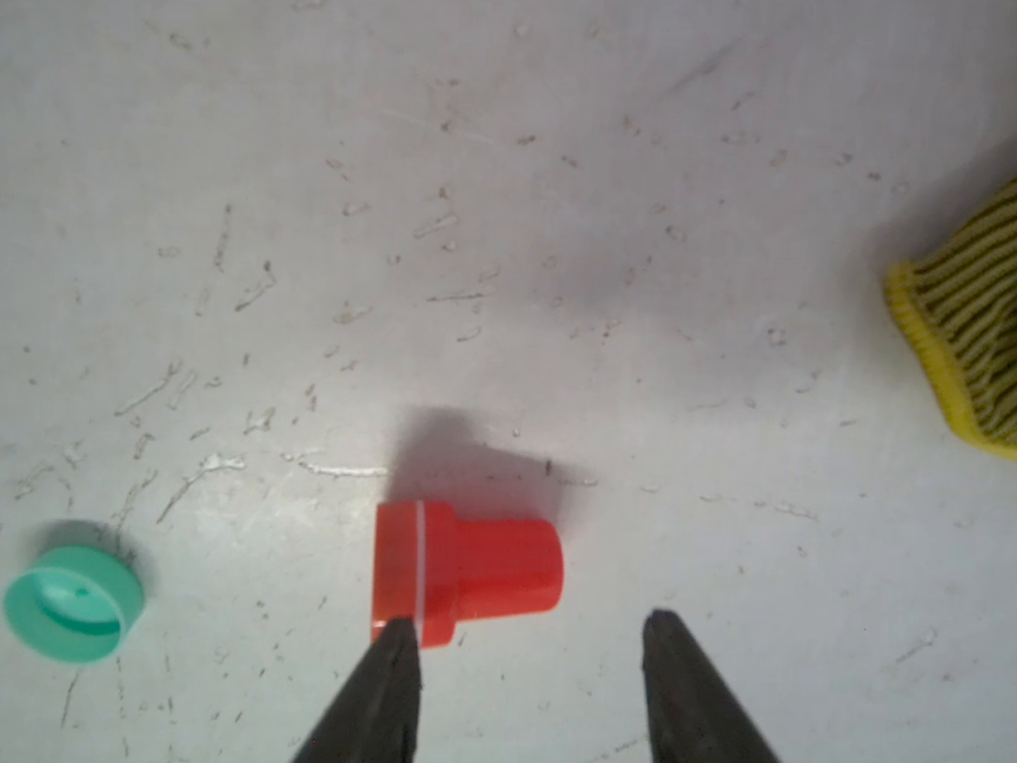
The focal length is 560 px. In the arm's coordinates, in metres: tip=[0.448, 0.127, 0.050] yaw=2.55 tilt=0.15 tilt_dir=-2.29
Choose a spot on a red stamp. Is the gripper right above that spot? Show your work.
Red stamp: at (465, 574)
Where the gripper would land: (529, 543)
Error right in the picture ~ -0.013 m
Error up in the picture ~ -0.003 m
Picture right, in the arm's axes = (cos(yaw), sin(yaw)) = (cos(2.55), sin(2.55)) = (-0.830, 0.558)
Picture up, in the arm's axes = (-sin(yaw), cos(yaw)) = (-0.558, -0.830)
Move = error right * picture right + error up * picture up = -0.013 * (-0.830, 0.558) + (-0.003) * (-0.558, -0.830) = (0.012, -0.005) m
New position = tip + move = (0.448, 0.127) + (0.012, -0.005) = (0.460, 0.122) m
Distance to move = sqrt(0.012**2 + (-0.005)**2) = 0.013 m
Lined up (within 0.02 m)? 0.013 < 0.02, so yes
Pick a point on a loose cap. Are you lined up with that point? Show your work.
Loose cap: at (75, 604)
Where the gripper would land: (529, 543)
Error right in the picture ~ -0.108 m
Error up in the picture ~ -0.022 m
Picture right, in the arm's axes = (cos(yaw), sin(yaw)) = (cos(2.55), sin(2.55)) = (-0.830, 0.558)
Picture up, in the arm's axes = (-sin(yaw), cos(yaw)) = (-0.558, -0.830)
Move = error right * picture right + error up * picture up = -0.108 * (-0.830, 0.558) + (-0.022) * (-0.558, -0.830) = (0.102, -0.042) m
New position = tip + move = (0.448, 0.127) + (0.102, -0.042) = (0.550, 0.085) m
Distance to move = sqrt(0.102**2 + (-0.042)**2) = 0.110 m
Lined up (within 0.02 m)? 0.110 >= 0.02, so no
